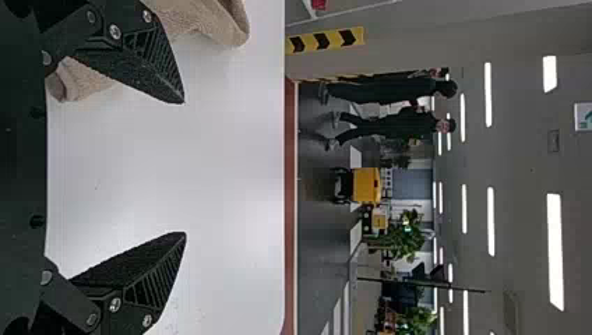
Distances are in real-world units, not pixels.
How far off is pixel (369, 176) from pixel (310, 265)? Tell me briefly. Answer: roughly 174 centimeters
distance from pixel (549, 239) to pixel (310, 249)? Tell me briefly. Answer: Straight line: 271 centimeters.
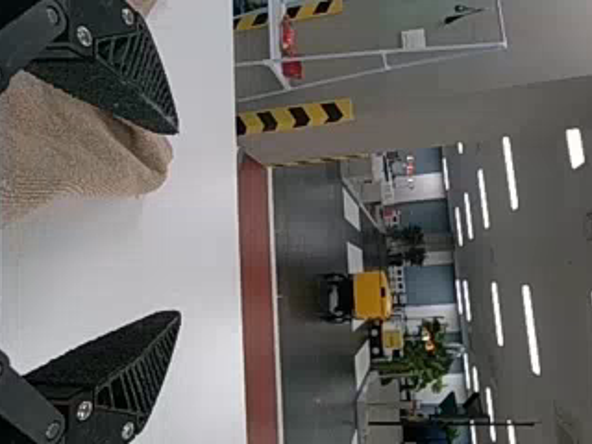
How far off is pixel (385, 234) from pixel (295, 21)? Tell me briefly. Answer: roughly 1012 centimeters
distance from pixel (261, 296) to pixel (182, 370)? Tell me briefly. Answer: Straight line: 243 centimeters.
